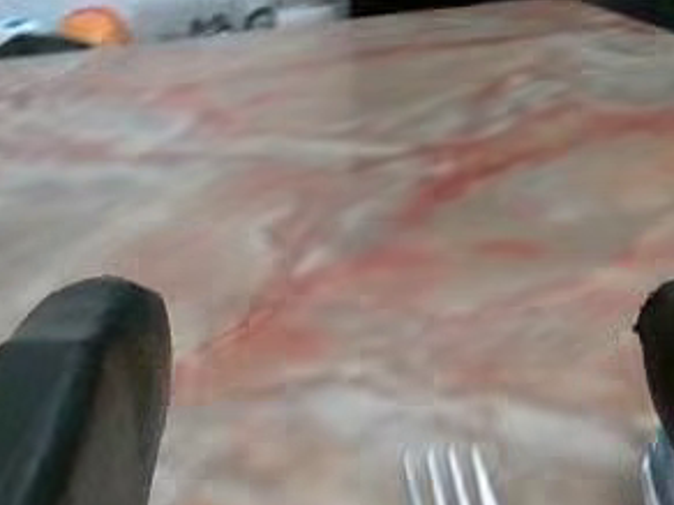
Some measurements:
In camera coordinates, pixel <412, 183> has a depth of 47.4 centimeters.
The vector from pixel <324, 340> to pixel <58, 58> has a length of 56.2 centimeters.
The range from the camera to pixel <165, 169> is 51.5 centimeters.
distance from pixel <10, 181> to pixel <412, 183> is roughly 22.3 centimeters
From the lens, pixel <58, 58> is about 80.2 centimeters away.
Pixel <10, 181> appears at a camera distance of 51.4 centimeters.
